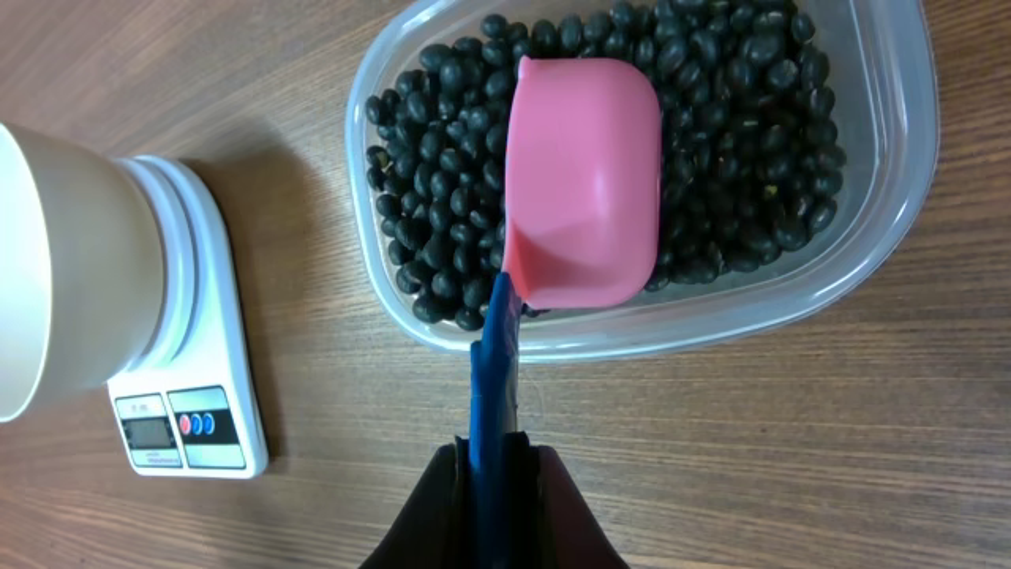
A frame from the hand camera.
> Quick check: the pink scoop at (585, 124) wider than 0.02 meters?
yes
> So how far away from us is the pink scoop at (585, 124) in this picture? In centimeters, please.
I'd estimate 12.7 centimeters.
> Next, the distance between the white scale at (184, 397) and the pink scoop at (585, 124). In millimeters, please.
I'd say 327 millimeters.
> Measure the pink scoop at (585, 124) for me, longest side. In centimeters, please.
I make the pink scoop at (585, 124) about 6.4 centimeters.
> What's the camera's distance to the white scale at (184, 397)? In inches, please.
The camera is 13.1 inches from the white scale at (184, 397).
